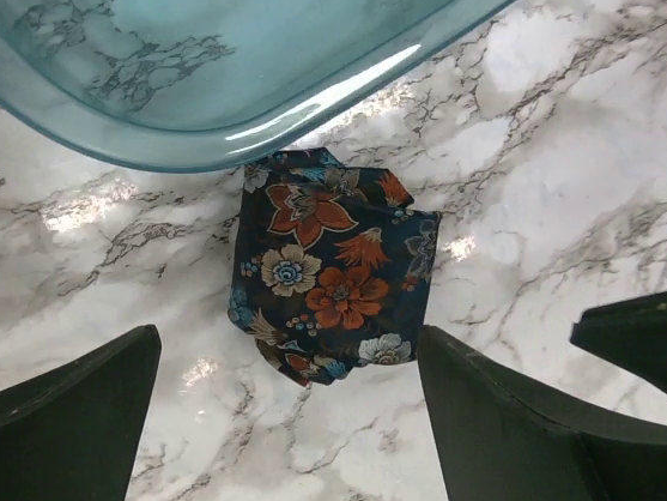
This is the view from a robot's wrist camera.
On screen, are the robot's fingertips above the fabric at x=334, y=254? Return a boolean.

False

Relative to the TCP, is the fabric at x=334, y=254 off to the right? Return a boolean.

True

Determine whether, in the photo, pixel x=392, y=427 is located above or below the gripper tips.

Below

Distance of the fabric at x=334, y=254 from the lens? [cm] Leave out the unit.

18.8

